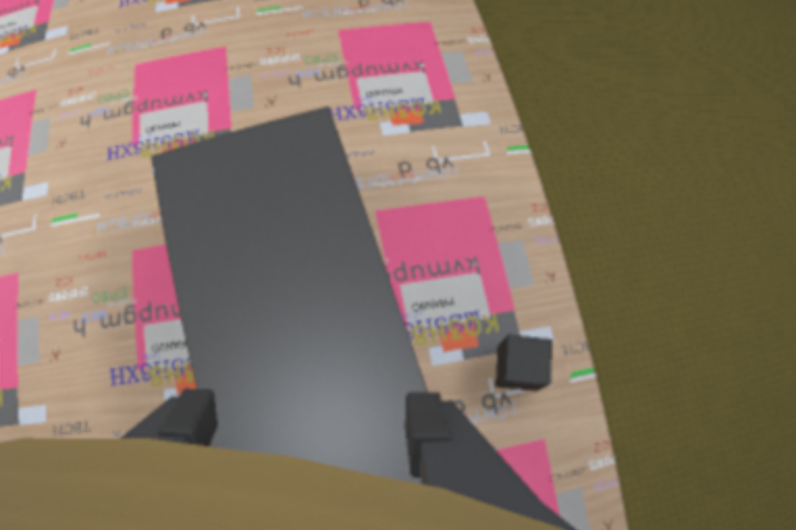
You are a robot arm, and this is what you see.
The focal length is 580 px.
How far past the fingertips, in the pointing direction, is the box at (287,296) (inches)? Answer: Looks like 7.6 inches.
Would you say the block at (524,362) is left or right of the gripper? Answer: Right, judging by the image.
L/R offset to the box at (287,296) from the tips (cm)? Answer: Something like 3.0 centimetres to the left.
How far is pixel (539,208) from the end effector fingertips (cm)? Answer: Roughly 33.7 centimetres.
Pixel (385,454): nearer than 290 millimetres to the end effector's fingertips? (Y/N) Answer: Y
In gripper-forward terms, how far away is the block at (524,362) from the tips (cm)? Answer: Estimated 21.5 centimetres.
